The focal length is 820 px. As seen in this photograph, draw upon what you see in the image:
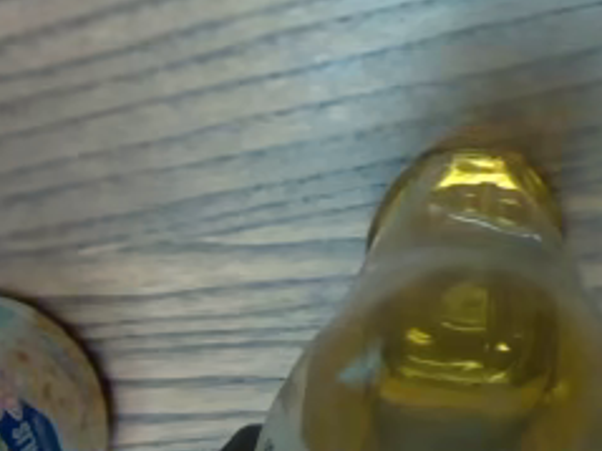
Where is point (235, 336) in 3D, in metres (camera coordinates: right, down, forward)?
(-0.015, 0.027, 0.214)

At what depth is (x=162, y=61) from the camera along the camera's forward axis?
0.20 meters

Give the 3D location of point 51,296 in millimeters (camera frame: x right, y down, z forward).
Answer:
(-61, 17, 225)

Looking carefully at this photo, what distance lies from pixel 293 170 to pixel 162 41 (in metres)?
0.04

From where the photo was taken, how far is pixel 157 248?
21.5cm

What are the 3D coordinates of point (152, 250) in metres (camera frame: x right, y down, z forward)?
(-0.035, 0.006, 0.215)

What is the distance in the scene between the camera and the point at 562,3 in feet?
0.58

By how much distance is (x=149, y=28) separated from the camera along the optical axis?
20.3 cm

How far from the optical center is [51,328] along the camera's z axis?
219mm

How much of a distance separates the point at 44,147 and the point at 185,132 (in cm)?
3.6

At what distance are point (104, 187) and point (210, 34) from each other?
0.05m

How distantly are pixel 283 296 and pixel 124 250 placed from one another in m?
0.04

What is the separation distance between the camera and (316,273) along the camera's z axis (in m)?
0.20

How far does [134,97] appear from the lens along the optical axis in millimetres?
208

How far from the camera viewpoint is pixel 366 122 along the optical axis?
0.19m

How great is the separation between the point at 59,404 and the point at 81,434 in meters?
0.01

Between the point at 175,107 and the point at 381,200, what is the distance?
0.06 meters

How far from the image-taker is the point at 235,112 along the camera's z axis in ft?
0.66
